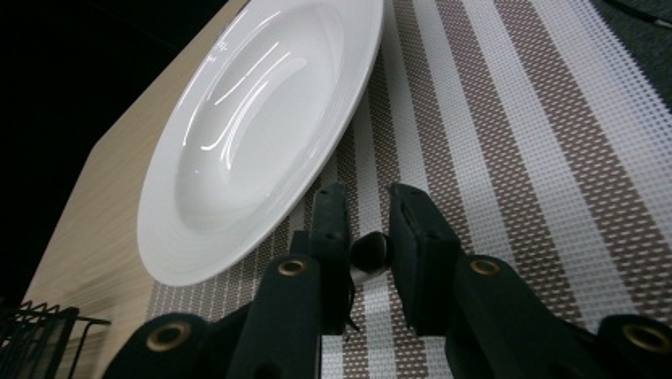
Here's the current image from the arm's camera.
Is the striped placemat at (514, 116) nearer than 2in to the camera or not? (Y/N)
N
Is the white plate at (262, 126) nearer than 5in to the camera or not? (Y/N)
N
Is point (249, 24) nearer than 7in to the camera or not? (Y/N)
N
